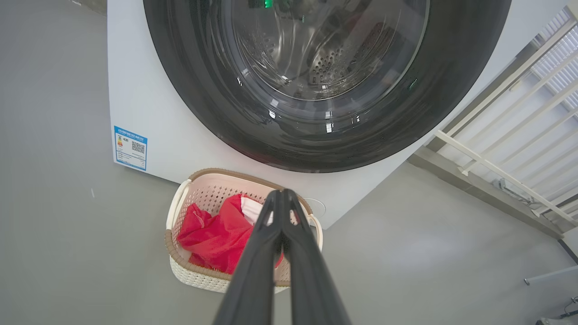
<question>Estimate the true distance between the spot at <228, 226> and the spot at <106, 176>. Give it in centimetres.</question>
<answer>31.3</answer>
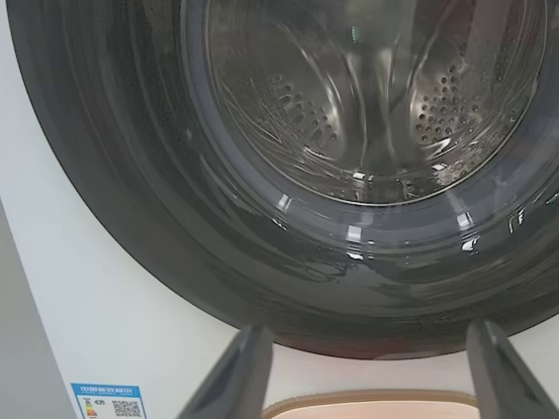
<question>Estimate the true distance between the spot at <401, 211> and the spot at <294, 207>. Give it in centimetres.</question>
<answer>10.0</answer>
